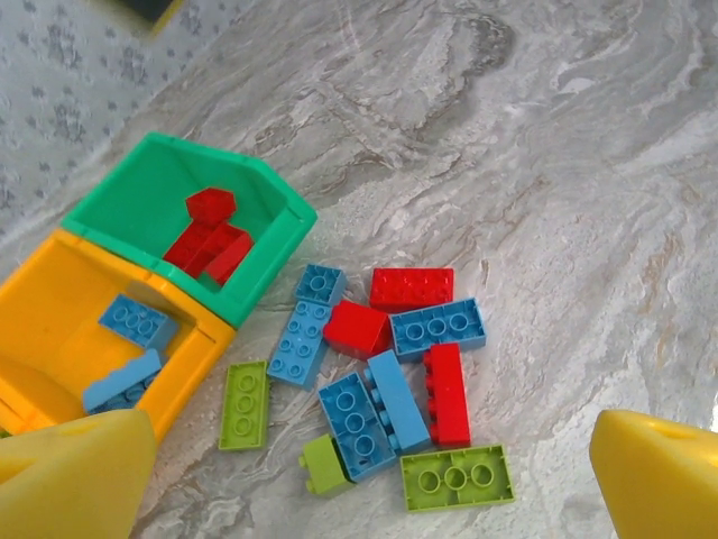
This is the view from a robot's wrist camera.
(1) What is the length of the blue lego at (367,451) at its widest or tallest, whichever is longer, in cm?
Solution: About 6.6 centimetres.
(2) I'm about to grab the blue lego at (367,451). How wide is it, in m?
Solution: About 0.032 metres.
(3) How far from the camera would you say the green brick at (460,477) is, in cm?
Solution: About 26.6 centimetres.
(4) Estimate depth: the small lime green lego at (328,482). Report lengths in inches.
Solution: About 10.5 inches.
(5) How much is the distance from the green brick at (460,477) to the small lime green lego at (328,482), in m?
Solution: About 0.081 metres.
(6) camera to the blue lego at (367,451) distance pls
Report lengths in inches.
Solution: About 11.1 inches.
